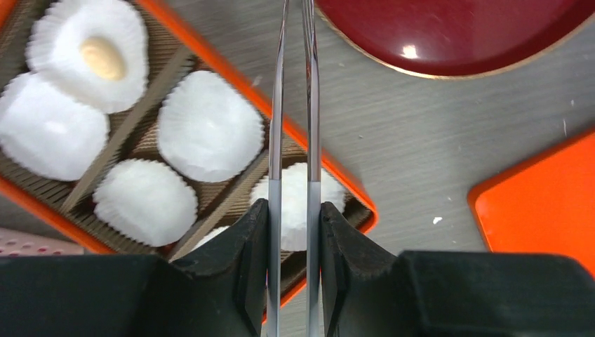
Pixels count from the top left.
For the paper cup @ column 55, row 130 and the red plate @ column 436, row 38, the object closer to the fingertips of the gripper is the red plate.
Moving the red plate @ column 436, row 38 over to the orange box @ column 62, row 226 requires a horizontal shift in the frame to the left.
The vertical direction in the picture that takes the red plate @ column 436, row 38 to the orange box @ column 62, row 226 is down.
